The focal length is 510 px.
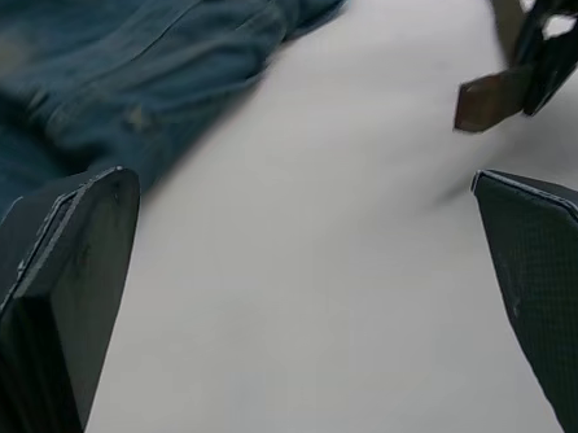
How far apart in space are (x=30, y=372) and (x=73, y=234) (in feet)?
0.057

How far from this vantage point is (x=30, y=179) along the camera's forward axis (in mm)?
258

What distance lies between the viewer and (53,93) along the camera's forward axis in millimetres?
279

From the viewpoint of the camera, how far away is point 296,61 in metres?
0.390

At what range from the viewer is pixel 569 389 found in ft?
0.246

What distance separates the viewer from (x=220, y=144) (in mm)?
306

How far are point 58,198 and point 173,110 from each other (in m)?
0.229

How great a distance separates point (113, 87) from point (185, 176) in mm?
75

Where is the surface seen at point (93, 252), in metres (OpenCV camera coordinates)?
(-0.028, 0.005, 0.071)

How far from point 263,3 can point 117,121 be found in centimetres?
18.1

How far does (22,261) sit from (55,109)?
23.8cm

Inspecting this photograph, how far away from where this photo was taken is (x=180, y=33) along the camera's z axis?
36.4cm

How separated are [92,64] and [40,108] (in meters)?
0.071

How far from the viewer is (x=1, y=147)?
27.2 centimetres

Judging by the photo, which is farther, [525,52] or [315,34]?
[315,34]

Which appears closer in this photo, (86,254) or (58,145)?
(86,254)

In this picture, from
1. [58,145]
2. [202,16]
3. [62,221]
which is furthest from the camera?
[202,16]

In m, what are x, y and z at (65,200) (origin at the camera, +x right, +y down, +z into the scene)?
(-0.032, -0.002, 0.072)

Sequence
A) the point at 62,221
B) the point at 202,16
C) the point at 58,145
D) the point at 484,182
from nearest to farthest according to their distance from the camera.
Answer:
the point at 62,221
the point at 484,182
the point at 58,145
the point at 202,16

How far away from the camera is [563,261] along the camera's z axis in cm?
7.6

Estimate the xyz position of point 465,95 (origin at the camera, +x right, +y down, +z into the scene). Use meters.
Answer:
(0.090, -0.062, 0.263)

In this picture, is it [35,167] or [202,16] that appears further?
[202,16]

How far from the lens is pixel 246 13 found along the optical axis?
1.235 ft
